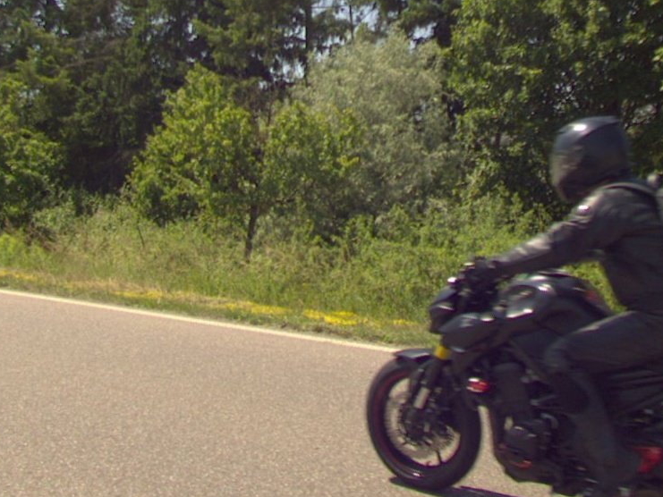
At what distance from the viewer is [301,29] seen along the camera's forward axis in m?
25.6

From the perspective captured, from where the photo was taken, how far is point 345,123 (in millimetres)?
15399

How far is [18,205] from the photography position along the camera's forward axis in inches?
855

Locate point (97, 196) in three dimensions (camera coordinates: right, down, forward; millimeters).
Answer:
(-7212, -1554, 26966)

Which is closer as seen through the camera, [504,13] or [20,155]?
[504,13]

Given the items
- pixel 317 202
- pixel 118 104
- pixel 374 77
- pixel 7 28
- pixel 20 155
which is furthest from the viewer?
pixel 7 28

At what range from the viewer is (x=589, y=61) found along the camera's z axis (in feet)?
44.7

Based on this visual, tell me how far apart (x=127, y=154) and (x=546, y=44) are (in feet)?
57.4

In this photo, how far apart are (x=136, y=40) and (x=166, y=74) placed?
56.3 inches

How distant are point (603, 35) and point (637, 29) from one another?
47cm

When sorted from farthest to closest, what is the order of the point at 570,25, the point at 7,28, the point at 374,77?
1. the point at 7,28
2. the point at 374,77
3. the point at 570,25

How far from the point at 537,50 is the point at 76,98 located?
63.8 feet

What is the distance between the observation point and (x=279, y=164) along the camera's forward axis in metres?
17.6

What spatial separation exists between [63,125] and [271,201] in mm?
18953

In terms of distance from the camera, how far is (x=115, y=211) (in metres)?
26.3

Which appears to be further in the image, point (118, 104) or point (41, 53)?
point (41, 53)

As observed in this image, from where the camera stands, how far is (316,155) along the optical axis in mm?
14517

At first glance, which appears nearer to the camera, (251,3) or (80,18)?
(251,3)

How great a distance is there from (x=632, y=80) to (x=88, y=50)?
2068 centimetres

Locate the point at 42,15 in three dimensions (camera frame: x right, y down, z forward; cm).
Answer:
(-1047, -818, 3100)

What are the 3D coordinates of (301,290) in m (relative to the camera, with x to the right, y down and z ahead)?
(-0.39, 0.50, 11.29)

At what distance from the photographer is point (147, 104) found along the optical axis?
2787cm

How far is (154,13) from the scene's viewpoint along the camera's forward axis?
26544mm
